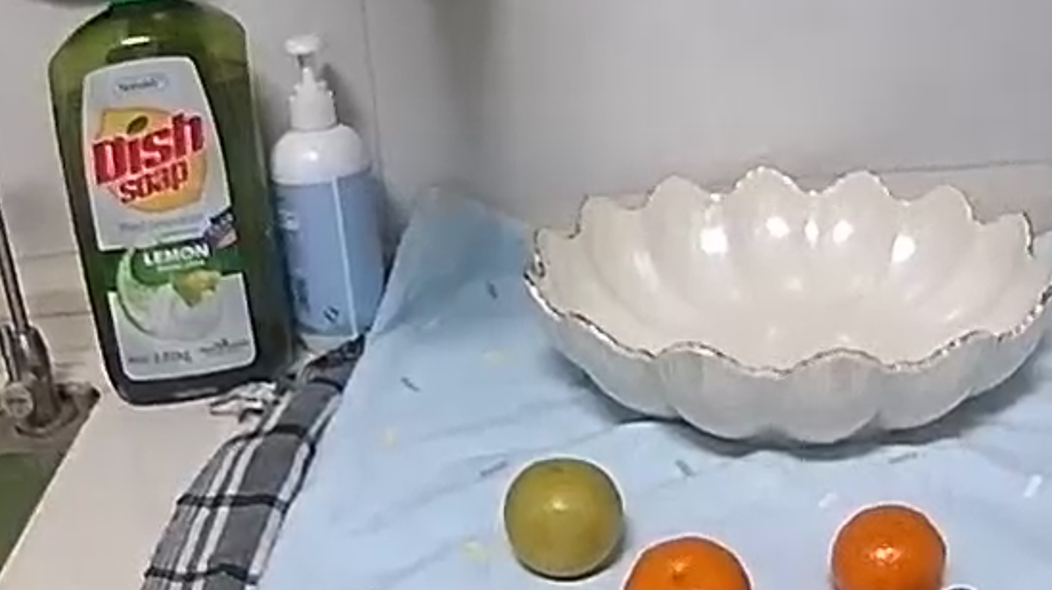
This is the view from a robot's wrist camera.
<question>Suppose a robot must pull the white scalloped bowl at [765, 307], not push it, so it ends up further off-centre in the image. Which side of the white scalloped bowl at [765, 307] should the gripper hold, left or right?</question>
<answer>Right</answer>
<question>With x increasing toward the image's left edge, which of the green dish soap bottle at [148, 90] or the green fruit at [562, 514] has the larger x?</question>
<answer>The green dish soap bottle</answer>
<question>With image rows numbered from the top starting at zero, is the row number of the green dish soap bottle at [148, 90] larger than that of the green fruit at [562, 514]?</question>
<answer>No</answer>
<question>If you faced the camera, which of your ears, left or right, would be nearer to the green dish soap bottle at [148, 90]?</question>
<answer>Right</answer>
